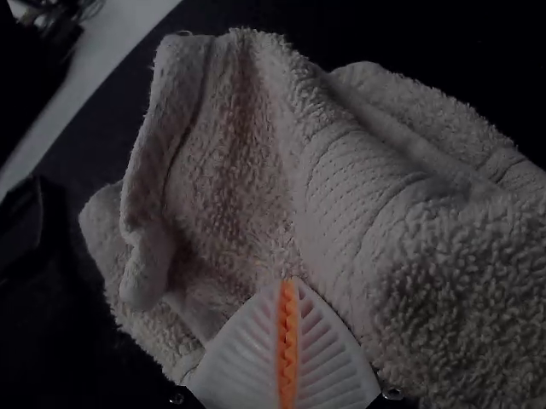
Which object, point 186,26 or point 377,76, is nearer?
point 377,76

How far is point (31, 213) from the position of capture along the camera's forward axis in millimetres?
346

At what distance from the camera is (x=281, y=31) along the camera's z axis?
225 millimetres

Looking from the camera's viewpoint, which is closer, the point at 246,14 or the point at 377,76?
the point at 377,76

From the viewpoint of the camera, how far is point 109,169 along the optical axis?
27.6cm

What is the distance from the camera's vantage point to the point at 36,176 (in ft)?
1.077

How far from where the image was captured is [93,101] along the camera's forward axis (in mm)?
390

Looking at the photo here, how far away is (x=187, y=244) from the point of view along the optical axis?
141mm

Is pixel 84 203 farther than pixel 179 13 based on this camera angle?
No

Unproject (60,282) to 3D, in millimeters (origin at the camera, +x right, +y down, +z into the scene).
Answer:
(-129, 41, 248)

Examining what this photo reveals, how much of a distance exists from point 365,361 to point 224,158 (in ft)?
0.242

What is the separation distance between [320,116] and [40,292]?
22.2 cm

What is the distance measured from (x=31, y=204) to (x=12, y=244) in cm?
4.2

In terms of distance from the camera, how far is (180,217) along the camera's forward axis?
0.141m

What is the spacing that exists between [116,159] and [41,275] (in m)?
0.088

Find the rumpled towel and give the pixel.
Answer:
(435, 273)

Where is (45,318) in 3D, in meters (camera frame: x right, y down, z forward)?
(-0.138, 0.062, 0.240)

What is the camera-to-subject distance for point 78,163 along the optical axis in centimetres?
32.9
